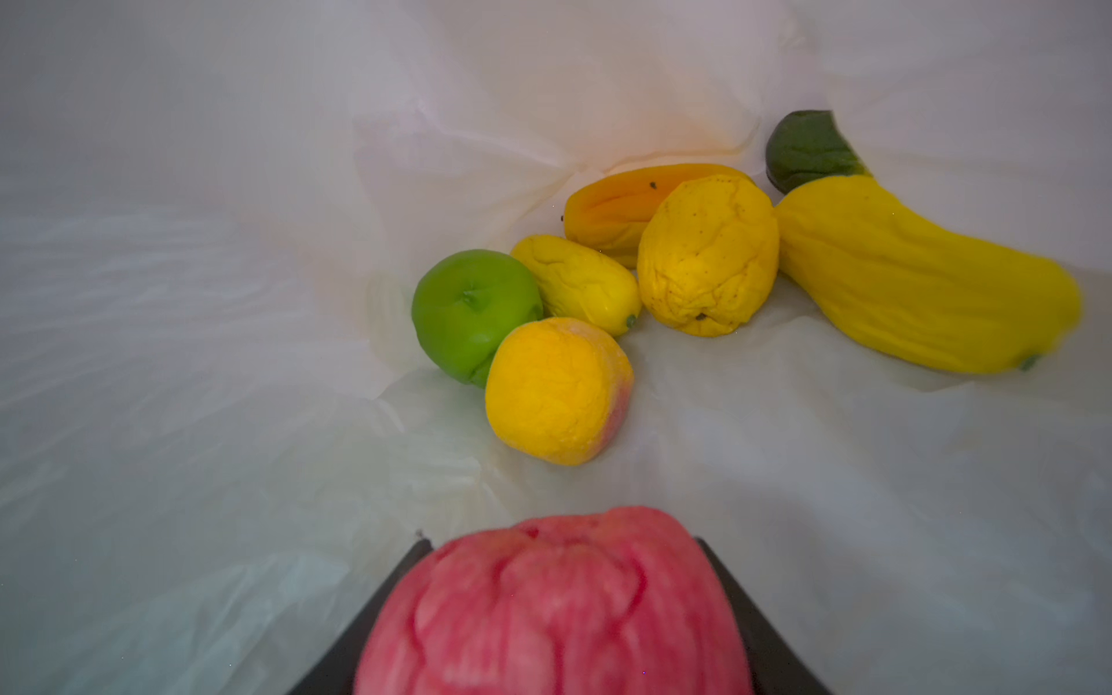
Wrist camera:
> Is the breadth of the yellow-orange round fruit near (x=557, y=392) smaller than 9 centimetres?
Yes.
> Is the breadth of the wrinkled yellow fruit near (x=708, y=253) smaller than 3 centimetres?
No.
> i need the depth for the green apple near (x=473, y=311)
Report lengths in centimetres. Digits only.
19.3
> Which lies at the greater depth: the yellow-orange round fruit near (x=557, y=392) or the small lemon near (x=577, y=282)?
small lemon
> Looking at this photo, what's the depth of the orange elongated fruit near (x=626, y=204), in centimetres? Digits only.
23.3
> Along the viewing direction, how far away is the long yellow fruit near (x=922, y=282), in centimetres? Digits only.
15.2
